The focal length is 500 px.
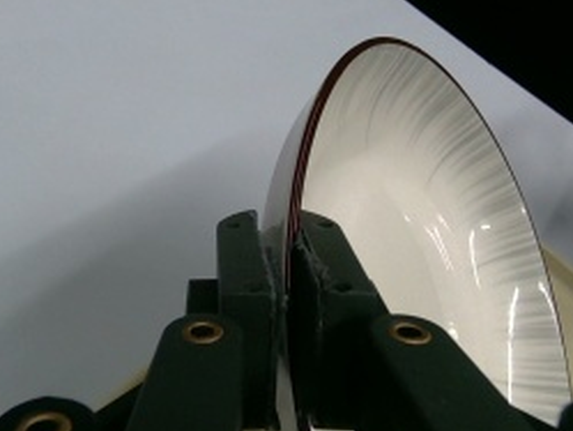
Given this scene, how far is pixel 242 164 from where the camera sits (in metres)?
0.30

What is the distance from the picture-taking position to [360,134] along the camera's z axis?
0.17m

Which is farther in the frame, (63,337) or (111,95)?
(111,95)

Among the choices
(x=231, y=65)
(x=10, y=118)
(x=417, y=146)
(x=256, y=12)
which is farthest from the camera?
(x=256, y=12)

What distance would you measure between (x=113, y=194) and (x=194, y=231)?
0.151 ft

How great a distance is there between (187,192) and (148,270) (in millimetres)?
56

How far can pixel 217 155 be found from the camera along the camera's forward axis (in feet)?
0.98

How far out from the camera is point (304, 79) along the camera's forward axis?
15.22 inches

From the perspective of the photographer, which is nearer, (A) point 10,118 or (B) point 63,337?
(B) point 63,337

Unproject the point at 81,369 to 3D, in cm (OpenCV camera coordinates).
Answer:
(-8.4, 6.3, 19.5)

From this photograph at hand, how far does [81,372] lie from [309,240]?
0.14m

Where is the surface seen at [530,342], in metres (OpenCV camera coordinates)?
(0.093, 0.049, 0.202)

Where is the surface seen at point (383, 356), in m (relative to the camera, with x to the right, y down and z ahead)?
(0.013, 0.019, 0.068)

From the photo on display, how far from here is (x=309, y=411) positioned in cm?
8.1

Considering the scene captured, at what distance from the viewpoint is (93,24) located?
0.32 meters

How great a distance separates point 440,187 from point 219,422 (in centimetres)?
16.3

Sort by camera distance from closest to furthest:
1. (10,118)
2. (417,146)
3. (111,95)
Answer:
(417,146), (10,118), (111,95)

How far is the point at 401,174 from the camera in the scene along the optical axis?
0.19 meters

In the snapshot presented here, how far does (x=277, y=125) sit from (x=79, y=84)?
0.13m

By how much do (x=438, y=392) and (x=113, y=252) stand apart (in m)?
0.20

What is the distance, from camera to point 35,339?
194 mm

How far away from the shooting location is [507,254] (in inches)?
8.11

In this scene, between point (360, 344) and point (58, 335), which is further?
point (58, 335)
